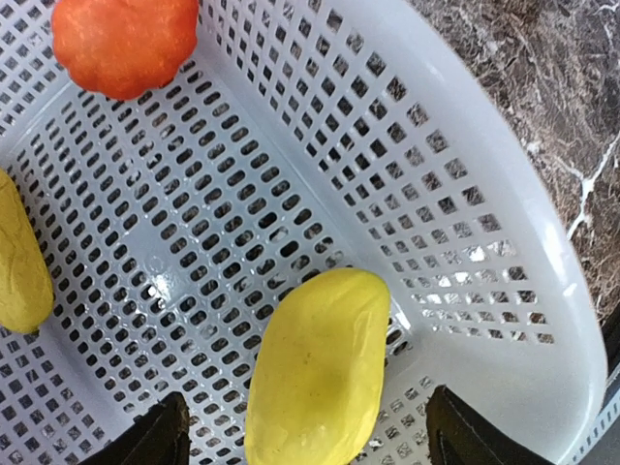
[request] Does the gripper move toward the red pepper when it travels right?
(1) No
(2) Yes
[reply] (1)
[request] Toward the red pepper: must the large yellow fruit at [317, 382] shift left or right in the frame?
(1) right
(2) left
[reply] (2)
[request] The red pepper won't move. To reach it, does the large yellow fruit at [317, 382] go up or down in the image?
(1) down
(2) up
[reply] (2)
[request] Quick check: if the gripper pushes 19 centimetres straight ahead, do the fingertips go beyond the red pepper?
(1) No
(2) Yes
[reply] (2)
[request] Is it true that advancing the gripper 7 centimetres would make its fingertips overshoot the large yellow fruit at [317, 382]?
(1) No
(2) Yes
[reply] (2)
